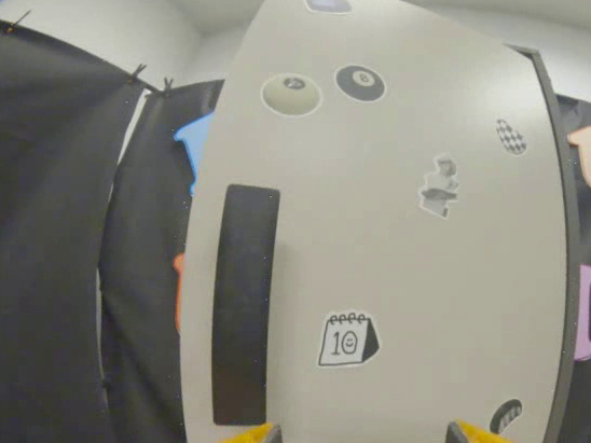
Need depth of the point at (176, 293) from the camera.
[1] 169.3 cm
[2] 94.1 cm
[2] 94.1 cm

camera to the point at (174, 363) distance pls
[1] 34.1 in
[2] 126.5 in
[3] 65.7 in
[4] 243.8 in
[1] 34.1 in

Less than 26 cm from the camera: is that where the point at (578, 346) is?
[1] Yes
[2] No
[2] No

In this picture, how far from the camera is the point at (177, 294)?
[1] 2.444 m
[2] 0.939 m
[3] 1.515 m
[2] 0.939 m

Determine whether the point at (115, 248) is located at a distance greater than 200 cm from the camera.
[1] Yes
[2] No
[2] No

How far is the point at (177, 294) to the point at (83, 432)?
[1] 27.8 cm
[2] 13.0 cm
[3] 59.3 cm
[3] 59.3 cm

